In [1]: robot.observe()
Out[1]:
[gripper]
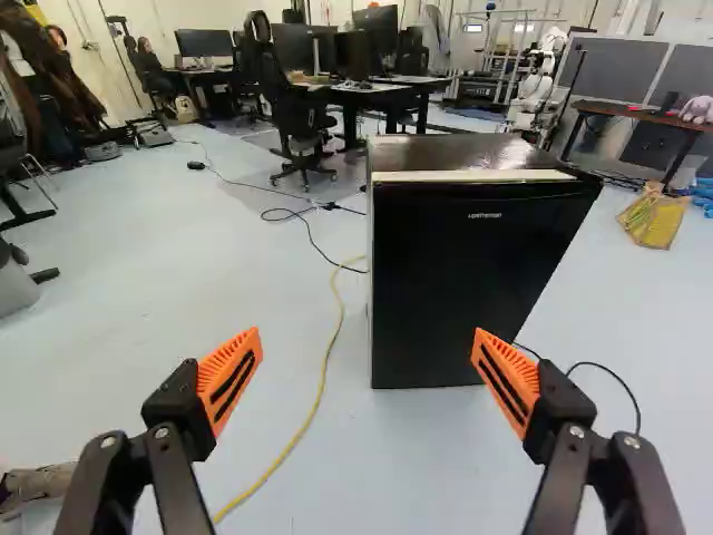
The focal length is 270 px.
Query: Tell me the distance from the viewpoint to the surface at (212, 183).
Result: 259 cm, roughly.
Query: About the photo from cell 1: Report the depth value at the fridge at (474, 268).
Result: I'd say 63 cm.
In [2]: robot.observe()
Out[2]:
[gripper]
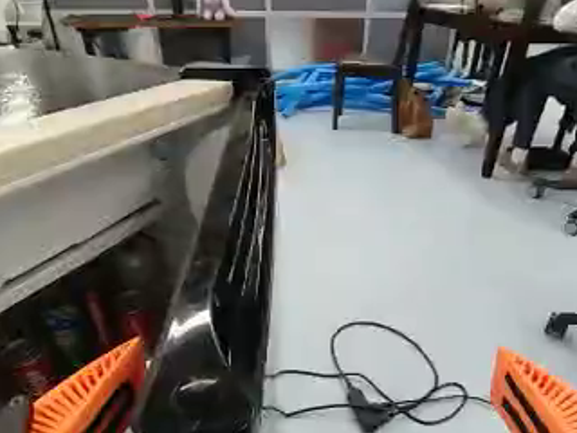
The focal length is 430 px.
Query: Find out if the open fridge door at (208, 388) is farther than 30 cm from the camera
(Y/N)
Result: N
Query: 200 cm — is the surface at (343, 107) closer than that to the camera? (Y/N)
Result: N
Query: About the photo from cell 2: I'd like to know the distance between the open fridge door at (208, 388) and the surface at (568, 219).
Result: approx 208 cm
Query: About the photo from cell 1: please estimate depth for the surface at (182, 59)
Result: I'd estimate 438 cm.
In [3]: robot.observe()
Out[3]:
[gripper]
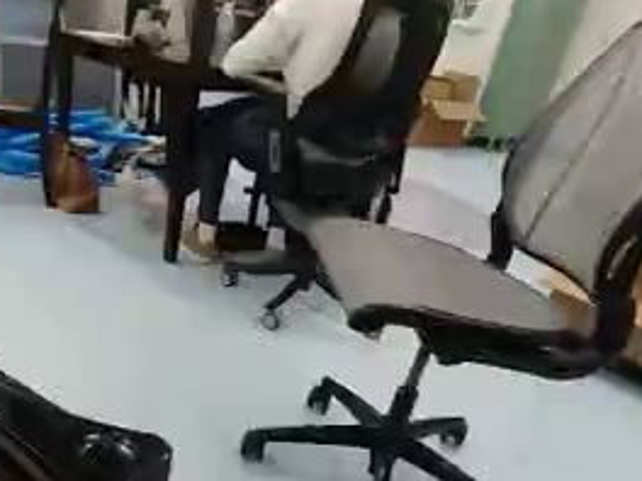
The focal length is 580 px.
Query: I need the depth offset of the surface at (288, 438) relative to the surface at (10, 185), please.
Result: My estimate is -165 cm.
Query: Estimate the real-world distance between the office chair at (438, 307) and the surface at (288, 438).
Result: It's about 53 cm.
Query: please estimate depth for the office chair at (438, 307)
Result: Roughly 105 cm.
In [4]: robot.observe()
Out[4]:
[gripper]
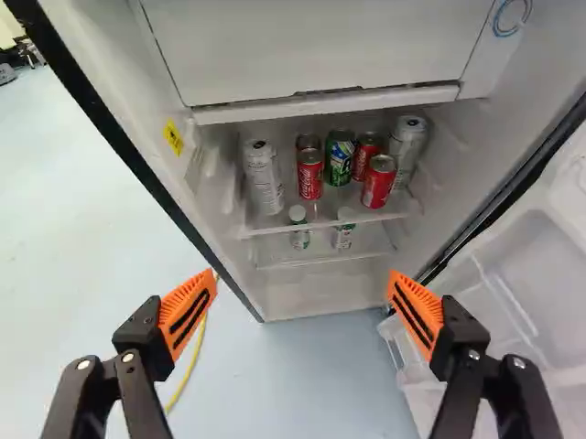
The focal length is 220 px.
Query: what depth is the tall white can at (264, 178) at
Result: Roughly 39 cm from the viewpoint.
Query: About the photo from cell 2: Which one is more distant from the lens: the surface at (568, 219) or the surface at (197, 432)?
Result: The surface at (568, 219) sits farther back.
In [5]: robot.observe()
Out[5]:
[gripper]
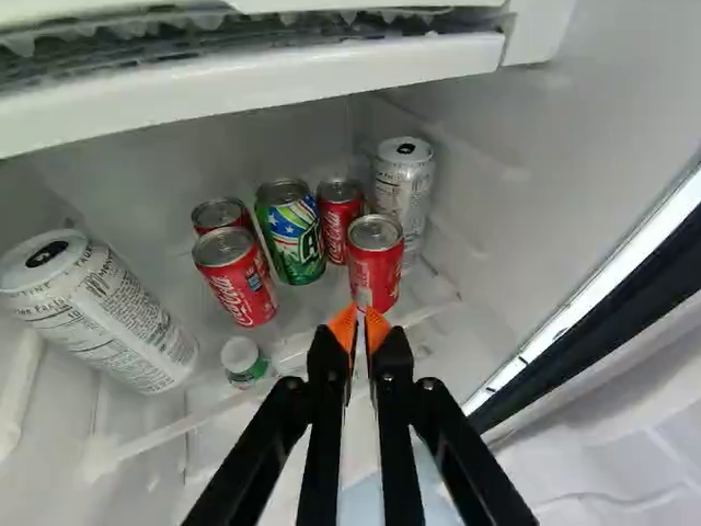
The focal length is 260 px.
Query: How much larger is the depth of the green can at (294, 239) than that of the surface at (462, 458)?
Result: By about 18 cm.
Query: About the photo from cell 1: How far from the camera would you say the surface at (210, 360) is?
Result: It's roughly 14 cm from the lens.
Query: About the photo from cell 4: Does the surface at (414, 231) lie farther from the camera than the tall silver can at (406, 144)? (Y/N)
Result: Y
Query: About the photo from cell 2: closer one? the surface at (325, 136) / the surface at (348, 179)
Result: Closer: the surface at (348, 179)
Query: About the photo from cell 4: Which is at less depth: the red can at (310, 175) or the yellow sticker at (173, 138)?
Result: Looks like the yellow sticker.
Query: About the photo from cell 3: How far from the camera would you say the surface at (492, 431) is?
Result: Around 176 cm.
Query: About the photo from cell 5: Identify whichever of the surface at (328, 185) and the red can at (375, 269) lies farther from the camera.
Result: That's the surface at (328, 185).
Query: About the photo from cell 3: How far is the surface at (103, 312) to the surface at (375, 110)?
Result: That's roughly 109 cm.
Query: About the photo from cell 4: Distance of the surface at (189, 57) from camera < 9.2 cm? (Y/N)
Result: N
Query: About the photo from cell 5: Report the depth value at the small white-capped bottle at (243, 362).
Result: About 31 cm from the camera.
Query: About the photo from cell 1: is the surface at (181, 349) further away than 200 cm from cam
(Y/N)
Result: N
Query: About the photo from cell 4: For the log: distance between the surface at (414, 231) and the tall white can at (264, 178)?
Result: About 36 cm, straight-line.
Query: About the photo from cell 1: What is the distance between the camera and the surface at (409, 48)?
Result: Roughly 231 cm from the viewpoint.
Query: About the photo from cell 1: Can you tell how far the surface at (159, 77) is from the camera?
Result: Estimated at 461 cm.
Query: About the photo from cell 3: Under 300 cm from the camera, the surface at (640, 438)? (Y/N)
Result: Y
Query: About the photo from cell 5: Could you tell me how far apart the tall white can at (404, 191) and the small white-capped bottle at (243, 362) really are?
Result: 26 cm or so.
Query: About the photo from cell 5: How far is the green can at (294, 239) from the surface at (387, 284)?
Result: Just about 11 cm.
